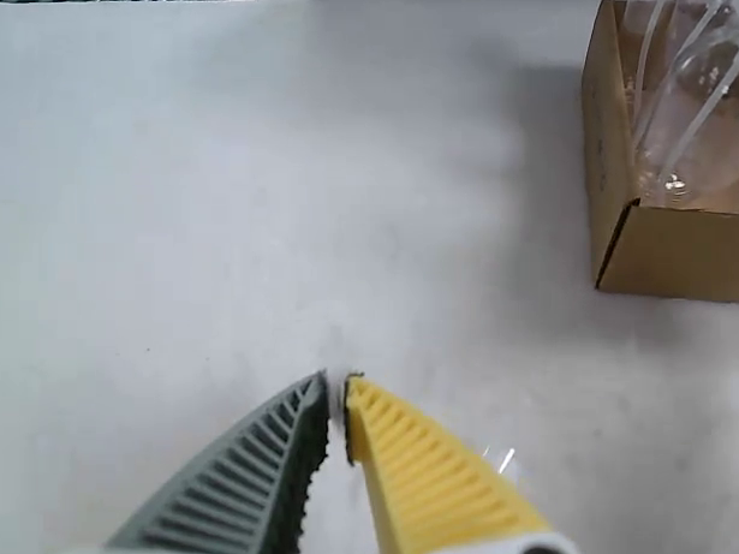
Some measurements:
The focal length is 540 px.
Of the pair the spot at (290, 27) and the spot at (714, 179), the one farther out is the spot at (290, 27).
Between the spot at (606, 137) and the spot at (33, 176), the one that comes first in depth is the spot at (606, 137).
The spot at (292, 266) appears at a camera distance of 11 inches.
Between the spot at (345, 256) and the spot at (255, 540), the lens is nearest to the spot at (255, 540).
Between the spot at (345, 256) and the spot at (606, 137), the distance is 6 inches.
